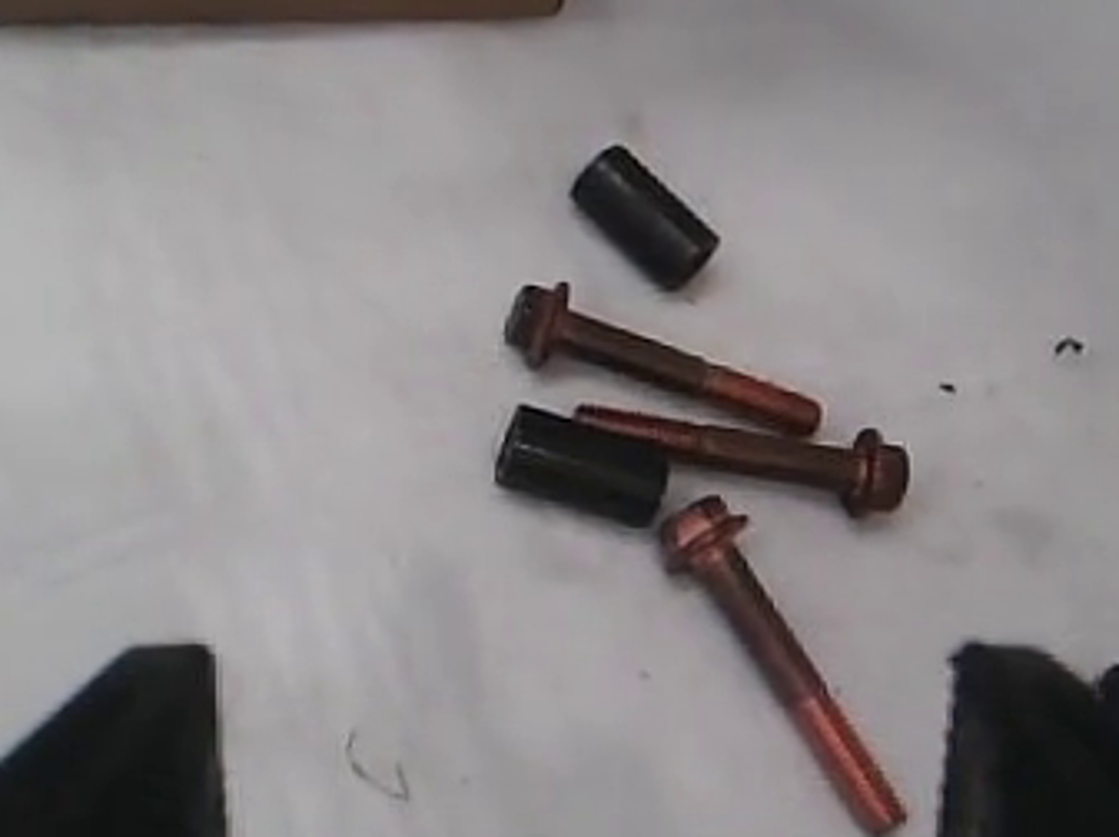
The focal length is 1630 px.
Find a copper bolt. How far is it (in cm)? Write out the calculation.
Location: (695, 539)
Edges: (681, 508), (905, 814)
Size in the image = sqrt((905 - 681)^2 + (814 - 508)^2) = 379 px
Actual size: about 7.5 cm
Depth = focal length * actual size / size in the image = 1630 * 7.5 / 379 = 32.3 cm
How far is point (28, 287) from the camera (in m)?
0.345
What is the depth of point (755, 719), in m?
0.336
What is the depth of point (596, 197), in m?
0.388
